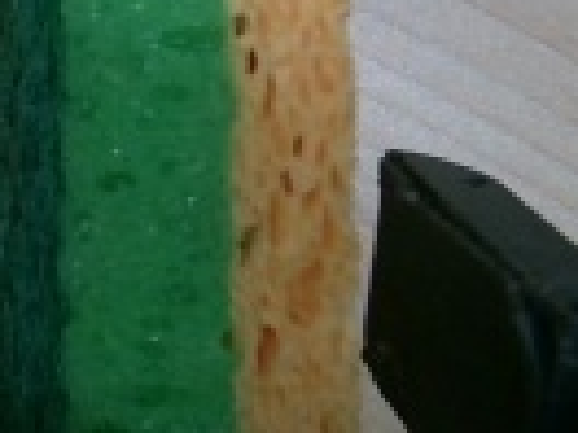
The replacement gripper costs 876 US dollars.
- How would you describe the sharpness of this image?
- Blurry and low in detail
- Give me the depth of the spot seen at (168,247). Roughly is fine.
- roughly 63 millimeters
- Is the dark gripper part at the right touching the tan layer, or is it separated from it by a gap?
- Separated by a gap
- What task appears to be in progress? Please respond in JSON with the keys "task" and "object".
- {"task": "possibly approaching an object to grasp it", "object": "layered green and tan spongy item"}
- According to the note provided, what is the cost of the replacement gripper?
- The replacement gripper costs 876 US dollars.
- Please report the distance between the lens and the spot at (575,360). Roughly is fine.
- roughly 77 millimeters
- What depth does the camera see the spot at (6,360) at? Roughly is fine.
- roughly 67 millimeters
